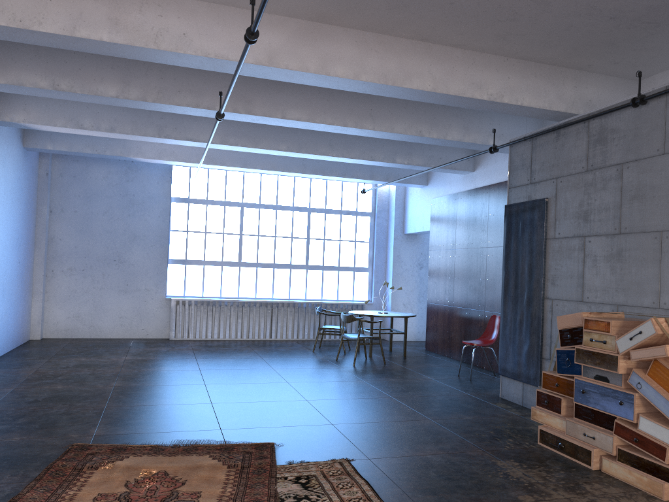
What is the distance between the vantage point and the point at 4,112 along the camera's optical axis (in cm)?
813

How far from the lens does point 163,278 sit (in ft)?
39.9

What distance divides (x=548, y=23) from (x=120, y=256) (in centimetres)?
953

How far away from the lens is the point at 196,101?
705 cm

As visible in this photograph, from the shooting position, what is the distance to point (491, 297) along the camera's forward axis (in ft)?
31.9

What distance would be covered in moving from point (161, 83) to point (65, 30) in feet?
6.53

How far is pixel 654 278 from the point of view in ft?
17.3

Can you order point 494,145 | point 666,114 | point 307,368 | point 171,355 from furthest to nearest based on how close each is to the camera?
point 171,355 > point 307,368 > point 494,145 > point 666,114

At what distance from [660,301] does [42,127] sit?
8.29 meters

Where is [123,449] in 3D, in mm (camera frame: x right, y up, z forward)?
(-1917, -1514, 4717)

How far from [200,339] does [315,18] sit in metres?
8.25

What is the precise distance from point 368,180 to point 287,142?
2.88 meters

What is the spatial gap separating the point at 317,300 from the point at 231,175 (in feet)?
11.1

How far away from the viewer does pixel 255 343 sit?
12.0m

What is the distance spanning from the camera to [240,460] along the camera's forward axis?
4527mm

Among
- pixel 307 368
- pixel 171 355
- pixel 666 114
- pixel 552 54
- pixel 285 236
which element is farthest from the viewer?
pixel 285 236

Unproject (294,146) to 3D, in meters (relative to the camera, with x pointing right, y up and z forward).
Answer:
(-1.05, 1.91, 9.46)

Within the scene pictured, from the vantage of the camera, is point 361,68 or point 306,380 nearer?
point 361,68

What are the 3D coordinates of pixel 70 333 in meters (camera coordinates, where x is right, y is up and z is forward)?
(-5.79, -1.39, 11.61)

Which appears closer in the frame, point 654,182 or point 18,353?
point 654,182

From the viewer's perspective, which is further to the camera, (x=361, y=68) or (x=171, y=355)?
(x=171, y=355)

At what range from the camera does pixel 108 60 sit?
6.73 m

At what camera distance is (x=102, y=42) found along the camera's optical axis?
5.06 metres
